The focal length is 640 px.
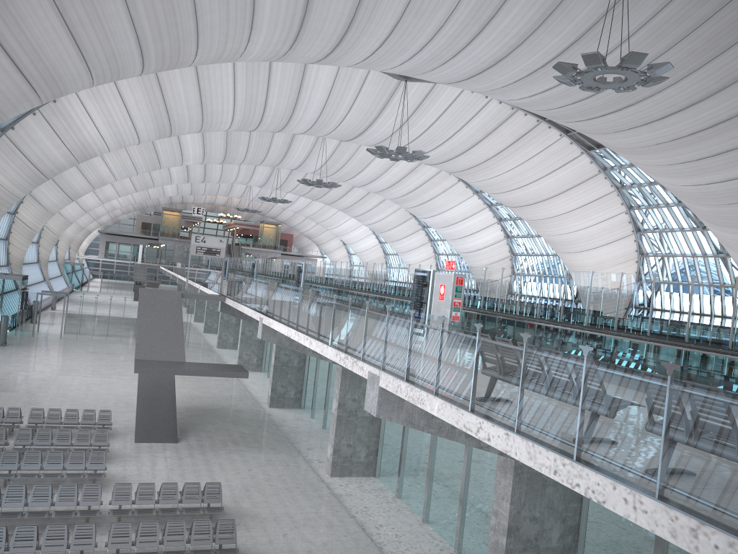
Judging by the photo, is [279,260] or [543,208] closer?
[279,260]

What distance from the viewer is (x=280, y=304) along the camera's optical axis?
17661 mm

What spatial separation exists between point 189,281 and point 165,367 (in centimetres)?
2569

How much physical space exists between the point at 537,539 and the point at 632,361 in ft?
24.8

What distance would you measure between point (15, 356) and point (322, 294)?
1141 inches

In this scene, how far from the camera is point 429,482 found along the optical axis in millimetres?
17627

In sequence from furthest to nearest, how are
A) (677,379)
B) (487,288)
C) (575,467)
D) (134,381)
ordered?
(134,381) → (487,288) → (575,467) → (677,379)

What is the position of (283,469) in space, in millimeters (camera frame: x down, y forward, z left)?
(6235, 20670, 2762)

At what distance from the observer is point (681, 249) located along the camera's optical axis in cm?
4786

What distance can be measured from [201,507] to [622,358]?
13188 mm

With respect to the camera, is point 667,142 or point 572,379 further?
point 667,142

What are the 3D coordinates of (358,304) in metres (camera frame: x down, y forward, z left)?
(0.49, 11.70, 0.19)

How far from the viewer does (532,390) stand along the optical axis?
6.51 meters

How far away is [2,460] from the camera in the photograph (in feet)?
56.2

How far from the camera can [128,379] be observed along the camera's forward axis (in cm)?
3263

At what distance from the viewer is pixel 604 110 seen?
32877 mm

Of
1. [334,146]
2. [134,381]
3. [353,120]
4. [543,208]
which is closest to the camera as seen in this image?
[134,381]

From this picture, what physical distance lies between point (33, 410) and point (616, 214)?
43.0m

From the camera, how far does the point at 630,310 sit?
13.9 metres

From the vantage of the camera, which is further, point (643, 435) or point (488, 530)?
point (488, 530)

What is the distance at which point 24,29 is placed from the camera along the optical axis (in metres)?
20.6

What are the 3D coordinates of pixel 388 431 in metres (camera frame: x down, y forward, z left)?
(4.98, 20.70, -0.64)

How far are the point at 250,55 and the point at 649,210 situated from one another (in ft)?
109
